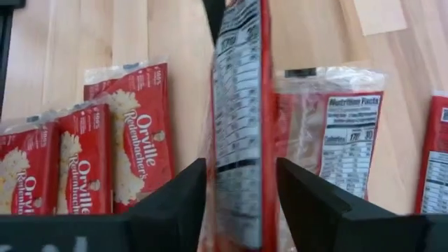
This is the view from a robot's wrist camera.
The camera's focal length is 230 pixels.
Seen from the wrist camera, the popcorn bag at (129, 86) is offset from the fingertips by 11.1 centimetres left.
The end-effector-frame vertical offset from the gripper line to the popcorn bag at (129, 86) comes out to 1.1 centimetres up.
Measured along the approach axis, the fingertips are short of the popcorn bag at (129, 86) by 14.8 centimetres.
